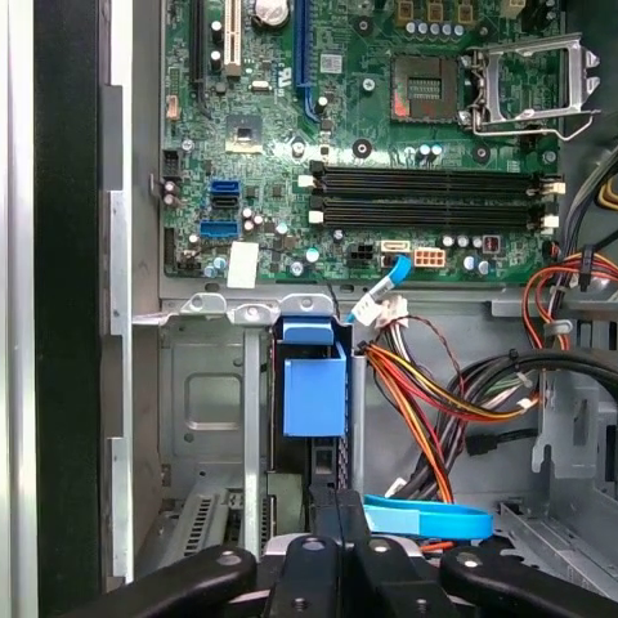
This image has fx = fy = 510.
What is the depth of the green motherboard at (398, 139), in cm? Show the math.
True size: about 24.2 cm
Edge pixels: (161, 136), (556, 142)
Size in pixels = sqrt((556 - 161)^2 + (142 - 136)^2) = 395 px
Distance = focal length * true size / size in pixels = 510 * 24.2 / 395 = 31.2 cm
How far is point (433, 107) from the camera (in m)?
0.309
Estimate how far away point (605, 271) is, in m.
0.280
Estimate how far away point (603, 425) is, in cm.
32.7
